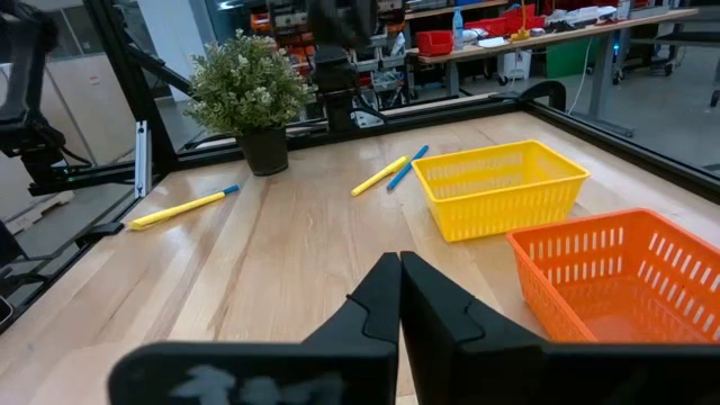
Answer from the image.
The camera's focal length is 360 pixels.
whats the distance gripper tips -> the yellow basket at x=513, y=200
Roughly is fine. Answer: about 0.27 m
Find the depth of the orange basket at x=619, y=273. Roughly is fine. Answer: about 0.29 m
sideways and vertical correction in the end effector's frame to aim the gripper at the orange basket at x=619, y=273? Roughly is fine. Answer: right: 0.19 m / down: 0.10 m
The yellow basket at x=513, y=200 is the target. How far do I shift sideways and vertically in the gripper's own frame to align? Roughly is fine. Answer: right: 0.13 m / down: 0.06 m
